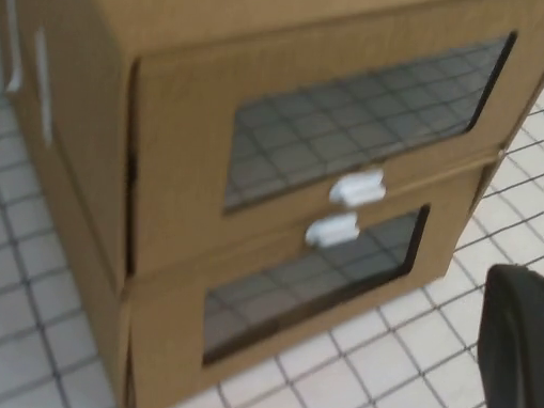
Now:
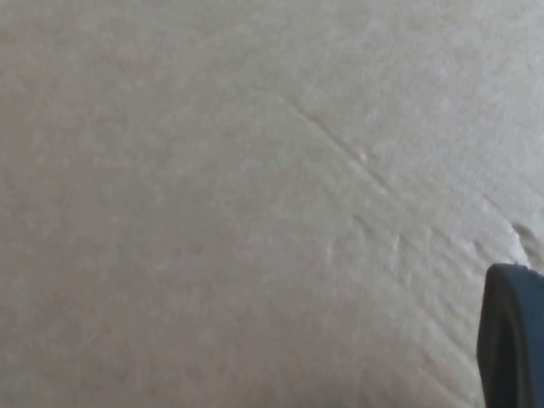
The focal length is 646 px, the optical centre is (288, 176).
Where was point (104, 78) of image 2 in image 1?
out of view
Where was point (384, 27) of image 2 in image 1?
out of view
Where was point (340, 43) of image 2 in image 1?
out of view
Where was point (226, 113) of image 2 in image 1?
out of view
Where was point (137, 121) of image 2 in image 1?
out of view
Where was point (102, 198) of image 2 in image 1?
out of view
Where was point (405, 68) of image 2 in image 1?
out of view
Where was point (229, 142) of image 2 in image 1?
out of view
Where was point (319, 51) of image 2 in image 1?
out of view
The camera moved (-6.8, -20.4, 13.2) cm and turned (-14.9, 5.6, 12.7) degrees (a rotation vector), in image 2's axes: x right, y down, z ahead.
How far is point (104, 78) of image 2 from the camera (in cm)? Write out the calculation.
Match in image 1: out of view, so can't triangulate
Depth by eye: about 15.9 cm
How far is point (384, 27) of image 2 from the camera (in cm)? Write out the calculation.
Match in image 1: out of view, so can't triangulate
Depth by eye: about 17.8 cm
